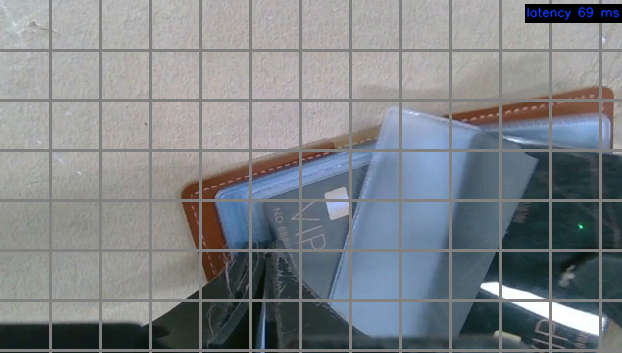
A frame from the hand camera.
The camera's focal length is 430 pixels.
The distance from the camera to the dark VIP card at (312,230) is 15.6 cm.
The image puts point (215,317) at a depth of 7.9 cm.
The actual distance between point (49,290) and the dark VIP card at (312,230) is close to 9.4 cm.
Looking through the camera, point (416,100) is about 16.4 cm away.
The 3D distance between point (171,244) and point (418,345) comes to 13.2 cm.
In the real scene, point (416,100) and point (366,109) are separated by 2.0 cm, point to point.
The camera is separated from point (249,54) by 13.9 cm.
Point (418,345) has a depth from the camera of 3.3 cm.
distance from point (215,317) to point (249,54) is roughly 9.0 cm
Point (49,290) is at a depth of 14.1 cm.
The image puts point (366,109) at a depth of 15.8 cm.
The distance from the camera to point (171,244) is 15.0 cm.
